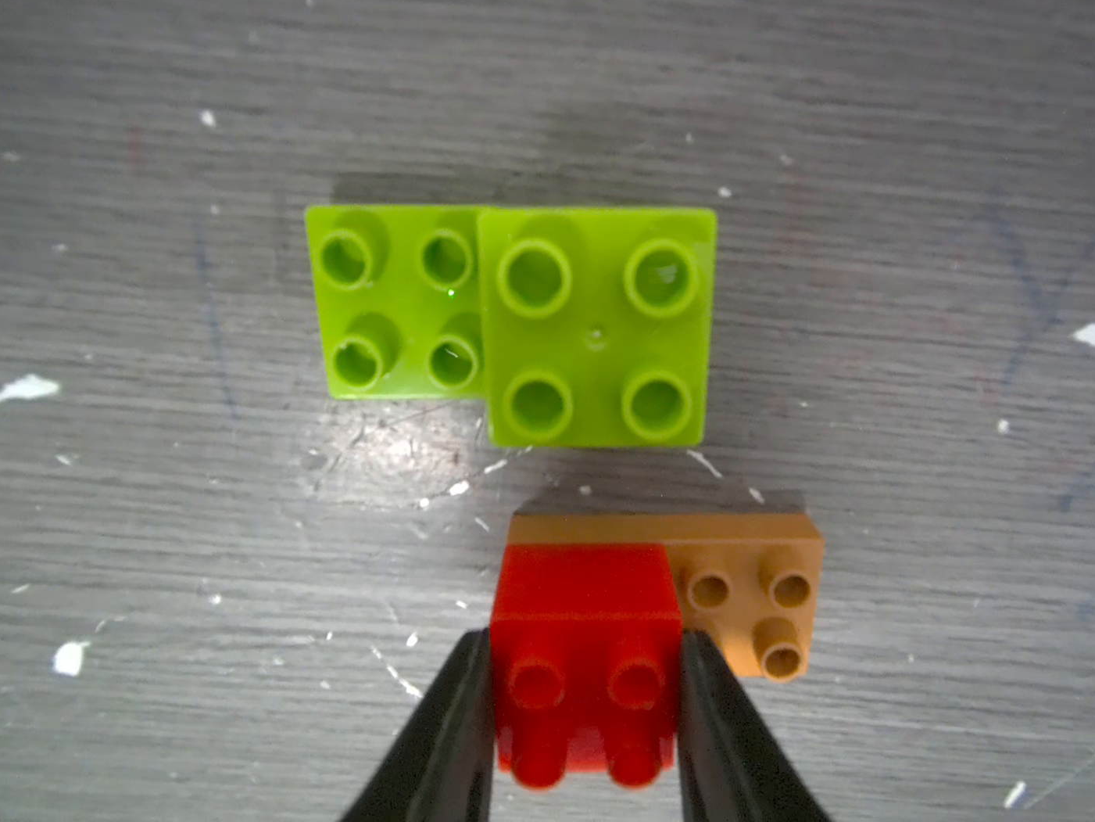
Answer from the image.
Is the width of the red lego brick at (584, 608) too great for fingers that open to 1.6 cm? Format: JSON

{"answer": true}

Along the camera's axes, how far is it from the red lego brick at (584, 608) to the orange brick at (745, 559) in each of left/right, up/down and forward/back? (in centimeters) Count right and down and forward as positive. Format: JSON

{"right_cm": 3.0, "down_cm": -0.1, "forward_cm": 1.6}

